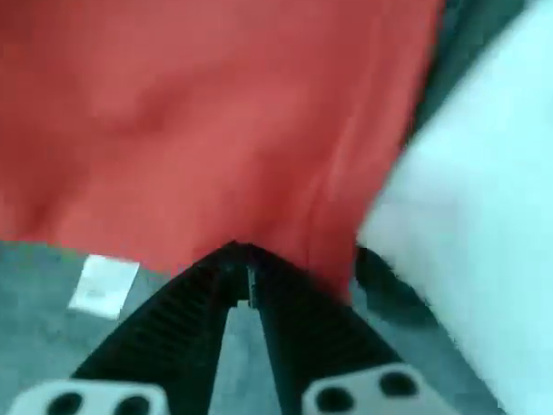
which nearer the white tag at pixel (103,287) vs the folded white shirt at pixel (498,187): The folded white shirt.
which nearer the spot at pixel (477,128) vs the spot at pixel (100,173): The spot at pixel (477,128).
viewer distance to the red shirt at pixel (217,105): 0.134 m.
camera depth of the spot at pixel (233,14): 0.124 m.
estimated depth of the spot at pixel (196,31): 0.126 m.
